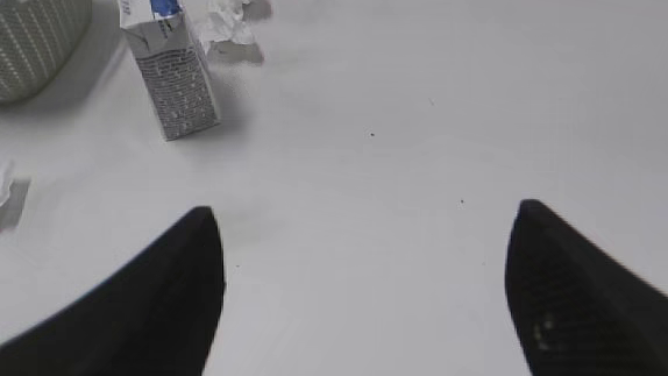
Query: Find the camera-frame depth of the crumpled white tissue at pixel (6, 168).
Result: about 35.7 cm
